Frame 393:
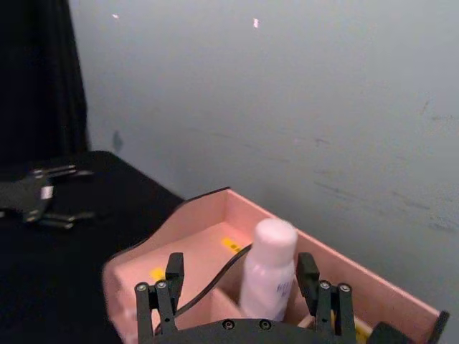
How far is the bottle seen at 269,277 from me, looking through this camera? 230 millimeters
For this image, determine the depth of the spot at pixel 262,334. 98 millimeters
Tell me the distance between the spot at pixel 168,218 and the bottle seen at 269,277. 169 millimeters
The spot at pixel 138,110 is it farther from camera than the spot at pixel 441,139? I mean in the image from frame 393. Yes
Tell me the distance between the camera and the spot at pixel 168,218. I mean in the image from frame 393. 356 millimeters
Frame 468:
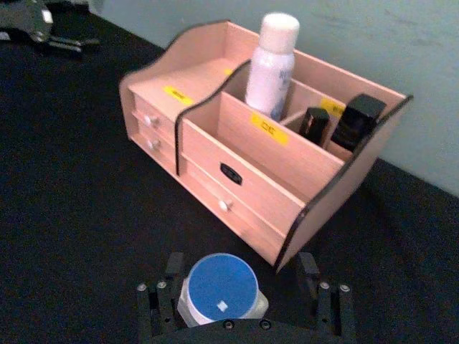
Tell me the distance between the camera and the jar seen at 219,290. 209 millimeters
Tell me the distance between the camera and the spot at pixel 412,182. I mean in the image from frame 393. 313 millimeters
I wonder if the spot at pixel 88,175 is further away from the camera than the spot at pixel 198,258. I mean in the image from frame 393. Yes
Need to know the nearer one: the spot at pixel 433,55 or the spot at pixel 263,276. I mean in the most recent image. The spot at pixel 263,276
